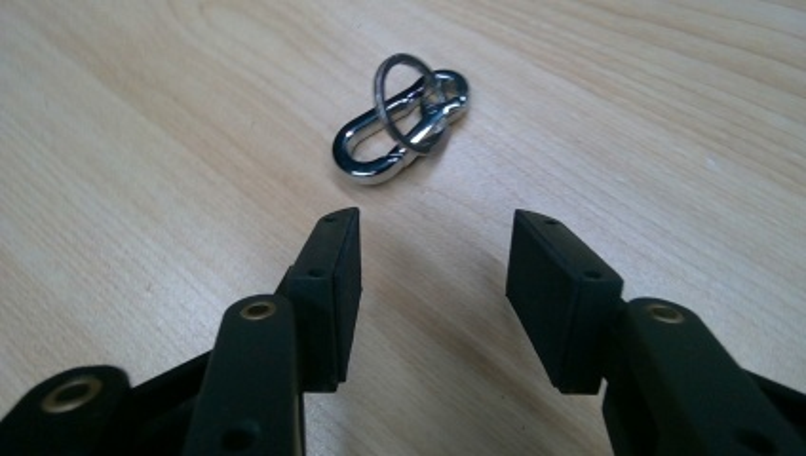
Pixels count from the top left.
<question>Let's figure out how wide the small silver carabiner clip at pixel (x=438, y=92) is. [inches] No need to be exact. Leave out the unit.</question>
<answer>1</answer>
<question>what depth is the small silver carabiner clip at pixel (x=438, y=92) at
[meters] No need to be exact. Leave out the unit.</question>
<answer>0.13</answer>
